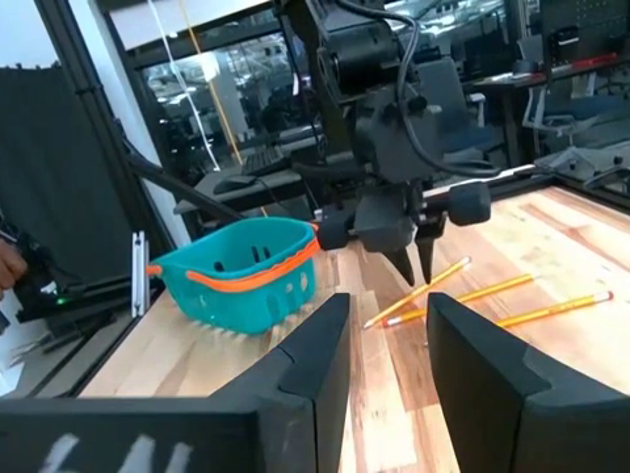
Along where the gripper points, the separation between its tips and the teal basket at (238, 277) is 325 mm.
In the photo, the teal basket at (238, 277) is found to the left of the gripper.
